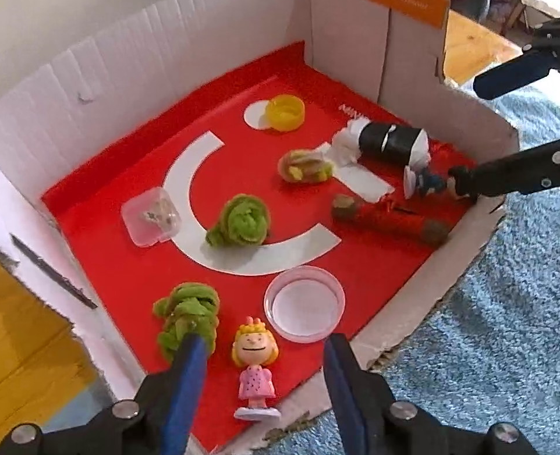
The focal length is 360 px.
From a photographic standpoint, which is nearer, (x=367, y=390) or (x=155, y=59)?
(x=367, y=390)

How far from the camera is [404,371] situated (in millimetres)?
174

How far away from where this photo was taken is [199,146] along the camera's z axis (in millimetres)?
267

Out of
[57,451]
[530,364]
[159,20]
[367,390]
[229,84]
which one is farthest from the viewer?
[229,84]

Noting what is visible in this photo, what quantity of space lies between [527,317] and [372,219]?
4.86 inches

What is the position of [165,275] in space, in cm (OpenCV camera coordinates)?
(-7.0, 2.9, 21.2)

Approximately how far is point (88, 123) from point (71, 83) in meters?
0.035

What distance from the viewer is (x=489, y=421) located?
156 millimetres

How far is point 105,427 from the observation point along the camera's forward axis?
62mm

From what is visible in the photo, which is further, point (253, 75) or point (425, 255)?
point (253, 75)

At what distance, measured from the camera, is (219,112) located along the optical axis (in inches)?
11.31

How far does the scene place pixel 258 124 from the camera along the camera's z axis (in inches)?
10.91

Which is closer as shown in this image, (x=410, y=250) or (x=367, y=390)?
(x=367, y=390)

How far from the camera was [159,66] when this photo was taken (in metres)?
0.247

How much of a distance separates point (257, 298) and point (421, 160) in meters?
0.148

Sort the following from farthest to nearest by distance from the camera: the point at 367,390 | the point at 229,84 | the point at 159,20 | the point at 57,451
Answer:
the point at 229,84, the point at 159,20, the point at 367,390, the point at 57,451

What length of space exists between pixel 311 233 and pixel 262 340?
7.5cm

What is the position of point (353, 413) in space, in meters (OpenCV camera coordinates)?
(0.018, 0.044, 0.076)

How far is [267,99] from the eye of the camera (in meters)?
0.294

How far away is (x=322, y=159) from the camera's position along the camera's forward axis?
9.47 inches

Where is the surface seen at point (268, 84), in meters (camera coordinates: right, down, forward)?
(-0.010, -0.130, 0.307)

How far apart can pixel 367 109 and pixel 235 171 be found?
0.415ft

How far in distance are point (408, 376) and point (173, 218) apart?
0.579 feet
